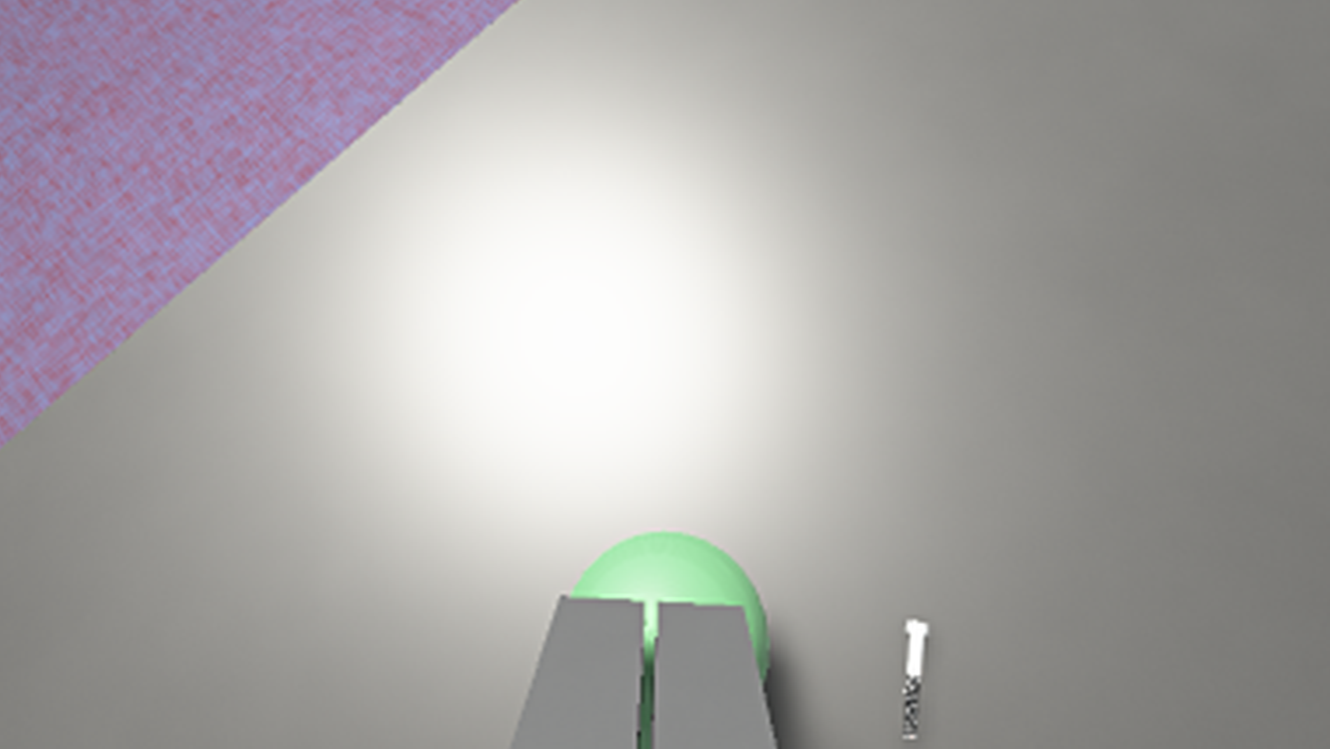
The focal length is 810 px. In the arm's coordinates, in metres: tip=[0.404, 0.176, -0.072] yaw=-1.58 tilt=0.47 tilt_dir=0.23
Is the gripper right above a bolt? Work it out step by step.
Bolt: pixel (915, 673)
Spot straight below the gripper: (654, 655)
Gap right in the image: about 0.049 m
Gap up in the image: about -0.001 m
Image right, in the arm's axes = (cos(yaw), sin(yaw)) = (cos(-1.58), sin(-1.58)) = (-0.009, -1.000)
Image up, in the arm's axes = (-sin(yaw), cos(yaw)) = (1.000, -0.009)
Move = gap right * image right + gap up * image up = 0.049 * (-0.009, -1.000) + (-0.001) * (1.000, -0.009) = (-0.001, -0.049) m
New position = tip + move = (0.404, 0.176) + (-0.001, -0.049) = (0.403, 0.127) m
Length of the move = sqrt((-0.001)^2 + (-0.049)^2) = 0.049 m
Lined up (within 0.02 m)? 0.049 >= 0.02, so no
